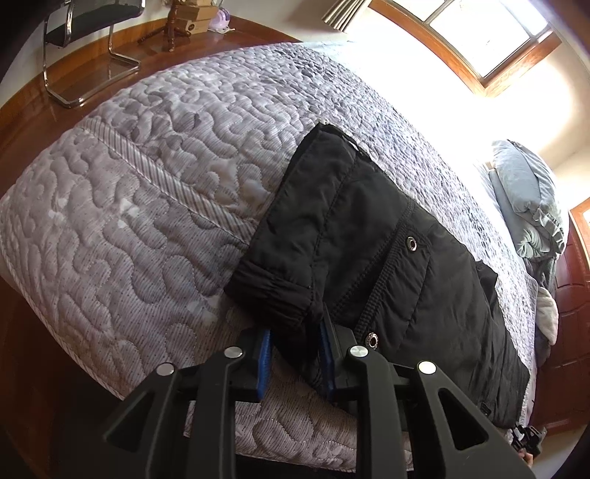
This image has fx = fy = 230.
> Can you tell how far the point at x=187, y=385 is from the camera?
That's 6.0 cm.
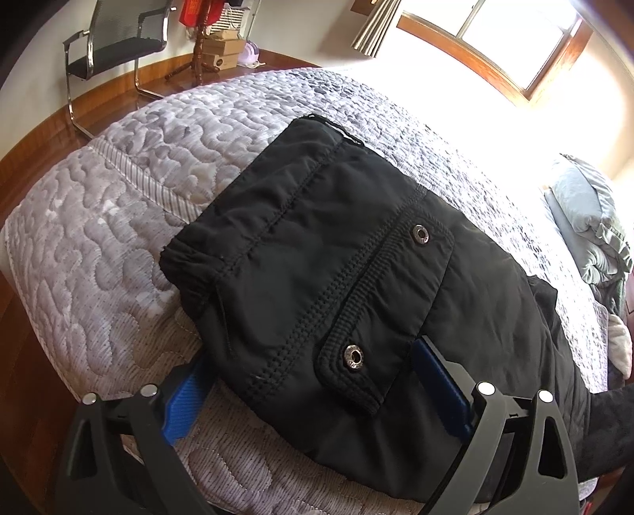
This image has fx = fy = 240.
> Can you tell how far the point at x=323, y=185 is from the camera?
That's 12.7 cm.
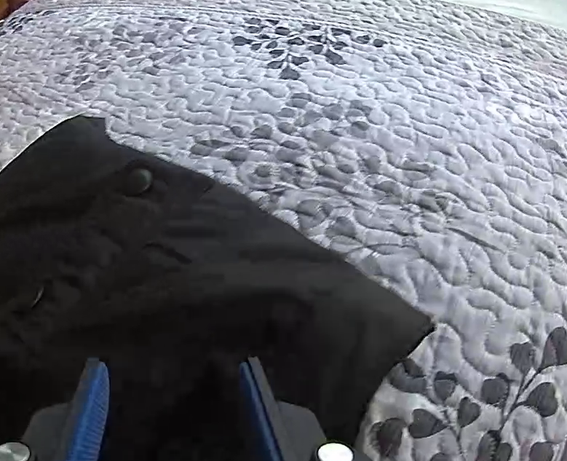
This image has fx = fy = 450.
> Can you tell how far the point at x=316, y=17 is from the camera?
That's 55.6 cm.
